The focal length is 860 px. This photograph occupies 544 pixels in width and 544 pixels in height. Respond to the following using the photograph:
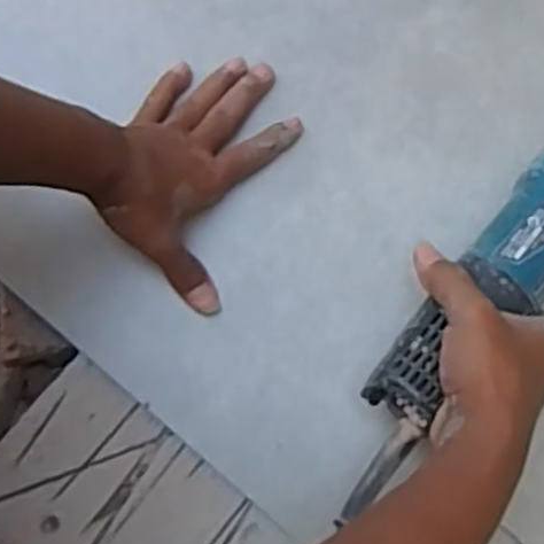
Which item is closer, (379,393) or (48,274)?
(379,393)

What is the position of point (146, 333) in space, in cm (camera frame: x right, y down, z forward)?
(-8.0, 3.8, 57.9)

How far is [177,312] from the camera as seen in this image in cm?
58.1

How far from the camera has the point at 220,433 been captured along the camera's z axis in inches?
22.16

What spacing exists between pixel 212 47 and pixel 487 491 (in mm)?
364

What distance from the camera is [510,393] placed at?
17.77 inches

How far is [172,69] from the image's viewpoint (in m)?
0.611

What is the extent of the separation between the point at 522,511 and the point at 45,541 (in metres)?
0.300

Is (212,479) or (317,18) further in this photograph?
(317,18)

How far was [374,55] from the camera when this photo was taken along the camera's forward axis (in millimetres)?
618

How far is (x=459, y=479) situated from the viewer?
16.72 inches

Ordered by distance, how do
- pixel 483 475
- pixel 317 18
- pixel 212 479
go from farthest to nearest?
pixel 317 18
pixel 212 479
pixel 483 475

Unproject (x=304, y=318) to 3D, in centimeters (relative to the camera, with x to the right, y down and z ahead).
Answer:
(2.3, 3.0, 58.0)

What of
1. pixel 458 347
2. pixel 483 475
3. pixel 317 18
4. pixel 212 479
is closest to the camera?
pixel 483 475

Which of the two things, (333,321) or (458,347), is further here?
(333,321)

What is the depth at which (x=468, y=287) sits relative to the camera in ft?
1.591

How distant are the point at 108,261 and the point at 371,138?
199 millimetres

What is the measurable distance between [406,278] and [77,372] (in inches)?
8.73

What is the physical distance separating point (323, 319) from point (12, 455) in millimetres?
208

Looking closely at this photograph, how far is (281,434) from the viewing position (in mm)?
560

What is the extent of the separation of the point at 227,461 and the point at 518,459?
19.2cm

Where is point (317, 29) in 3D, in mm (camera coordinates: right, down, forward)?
(33, -180, 622)

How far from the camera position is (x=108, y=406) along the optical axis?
573 mm
